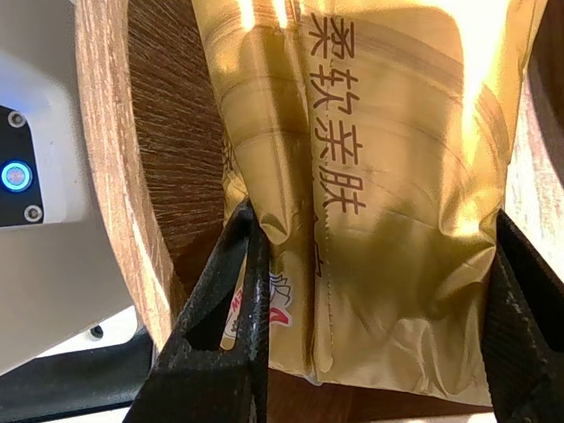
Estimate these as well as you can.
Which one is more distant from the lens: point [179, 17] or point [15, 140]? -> Point [15, 140].
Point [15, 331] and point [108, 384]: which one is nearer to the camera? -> Point [15, 331].
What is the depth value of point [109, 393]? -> 9.6 in.
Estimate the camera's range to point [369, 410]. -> 7.5 in.
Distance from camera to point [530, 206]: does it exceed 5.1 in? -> Yes.
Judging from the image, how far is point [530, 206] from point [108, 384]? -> 9.3 in.
